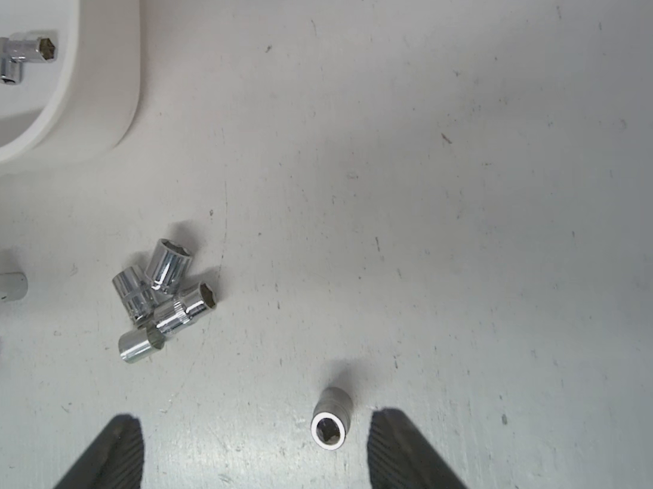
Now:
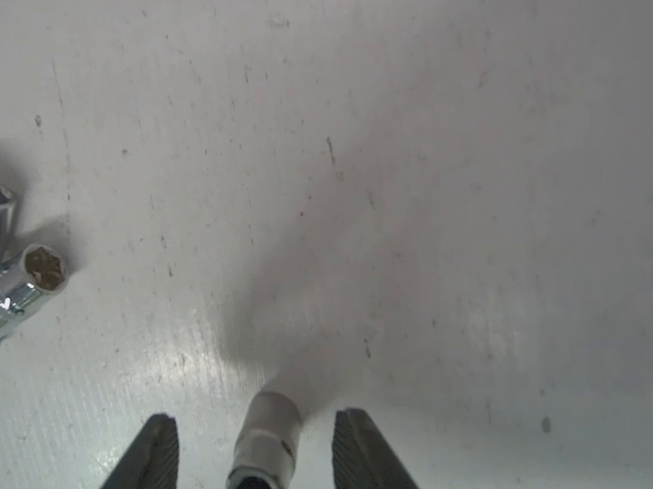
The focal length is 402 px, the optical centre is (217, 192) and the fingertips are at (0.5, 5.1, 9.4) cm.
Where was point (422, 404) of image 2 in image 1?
[429, 400]
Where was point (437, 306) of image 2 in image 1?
[437, 338]
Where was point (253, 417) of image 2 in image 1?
[321, 403]
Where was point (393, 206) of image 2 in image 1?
[411, 278]
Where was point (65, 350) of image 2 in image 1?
[205, 352]
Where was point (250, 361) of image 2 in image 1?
[322, 367]
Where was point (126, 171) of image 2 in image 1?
[259, 244]
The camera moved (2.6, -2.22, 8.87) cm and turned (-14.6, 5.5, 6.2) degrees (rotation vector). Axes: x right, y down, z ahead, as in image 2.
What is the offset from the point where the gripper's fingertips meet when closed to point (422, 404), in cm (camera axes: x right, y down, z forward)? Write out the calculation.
Same point in image 1: (429, 400)
Lens distortion: small
With the camera's turn undone = (429, 400) rotated by (14.6, -5.5, -6.2) degrees = (380, 259)
Disparity in y = 259 - 404 = -145 px
Pixels from centre = 259 - 192 = 67 px
Depth = (focal length × move down - pixels from centre × move ahead) / disparity = (402 × (-2.22) - 67 × 8.87) / (-145) = (-892.44 - 594.29) / (-145) = -1486.73 / (-145) = 10.3 cm
Right of the camera ≈ 5.2 cm
Down from the camera ≈ 5.1 cm
From the fingertips = (right, down, depth) - fingertips = (5.2, 5.1, 10.3) - (0.5, 5.1, 9.4) = (4.7, 0.0, 0.9) cm
Between the fingers? maybe
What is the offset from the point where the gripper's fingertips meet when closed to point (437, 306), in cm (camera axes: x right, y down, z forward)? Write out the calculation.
Same point in image 1: (437, 338)
Lens distortion: small, but non-square pixels can throw off triangulation
Depth ≈ 9.4 cm
Right of the camera ≈ 5.1 cm
Down from the camera ≈ 2.5 cm
From the fingertips = (right, down, depth) - fingertips = (5.1, 2.5, 9.4) - (0.5, 5.1, 9.4) = (4.6, -2.6, 0.0) cm
Between the fingers? no
